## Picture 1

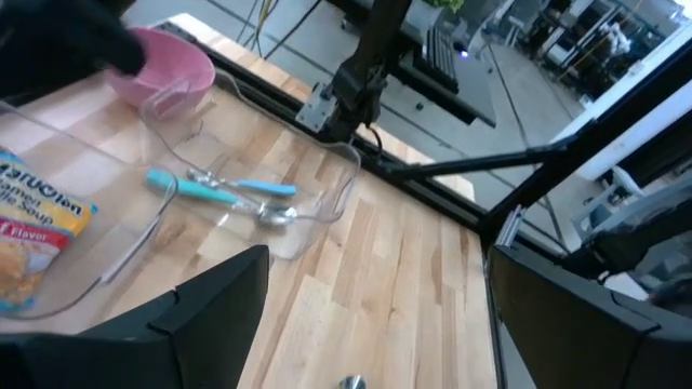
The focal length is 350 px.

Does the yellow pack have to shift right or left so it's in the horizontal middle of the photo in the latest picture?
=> right
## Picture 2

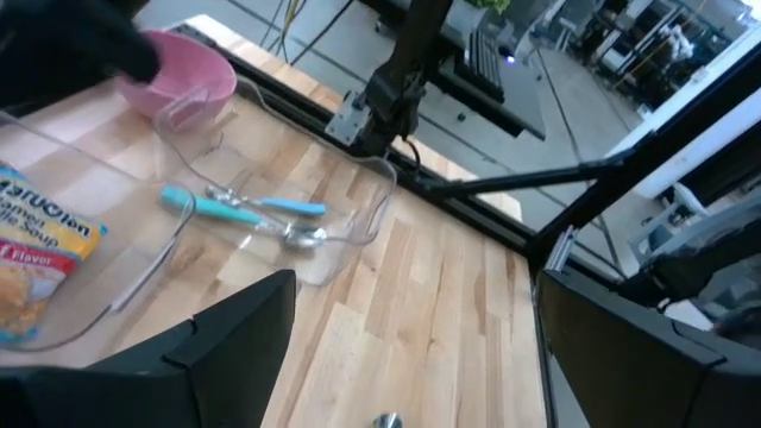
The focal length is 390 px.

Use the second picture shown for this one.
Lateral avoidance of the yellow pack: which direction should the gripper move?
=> right
